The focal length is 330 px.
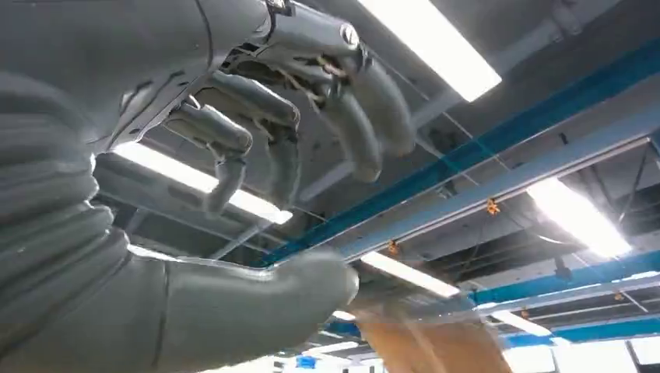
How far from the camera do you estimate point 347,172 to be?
2.536 m
